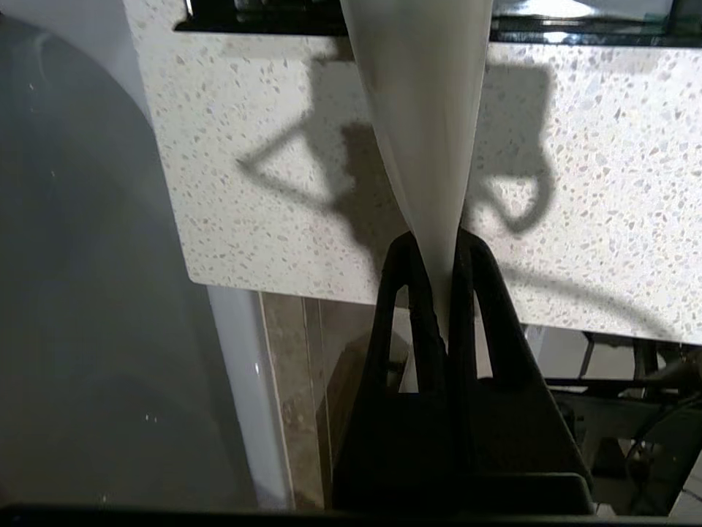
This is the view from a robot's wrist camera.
In terms of distance to the camera, which is greater: the spot at pixel (x=79, y=442) or the spot at pixel (x=105, y=271)?
Answer:
The spot at pixel (x=79, y=442)
Depth of the spot at pixel (x=349, y=293) from the viewer?
Answer:
Approximately 327 mm
I'd like the distance from the camera to the spot at pixel (x=112, y=306).
Answer:
Approximately 1160 mm
How far is the spot at pixel (x=112, y=356) from me, looking through this camera?
Answer:
Approximately 1239 mm
What's the distance to the spot at pixel (x=240, y=96) from the camera position?
Answer:
Approximately 273 mm
